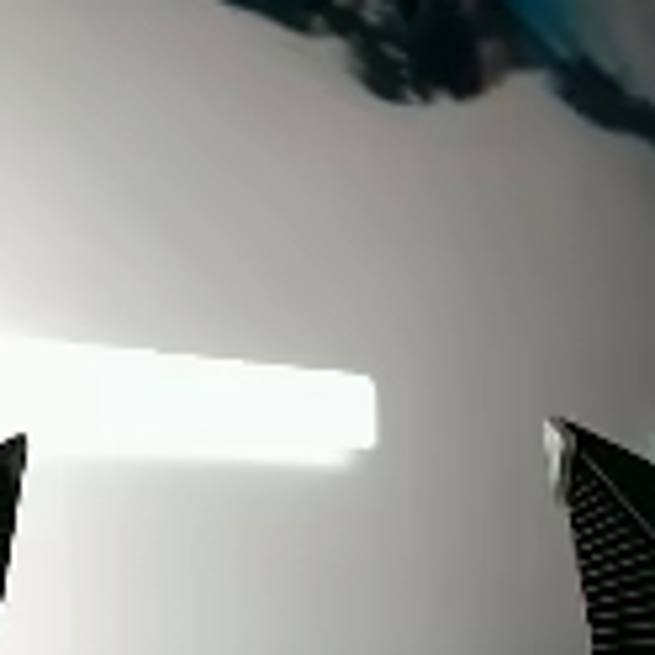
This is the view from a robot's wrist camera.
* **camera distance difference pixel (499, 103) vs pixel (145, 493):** 148 mm
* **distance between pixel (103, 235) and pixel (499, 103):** 235 mm
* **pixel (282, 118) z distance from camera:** 574 mm
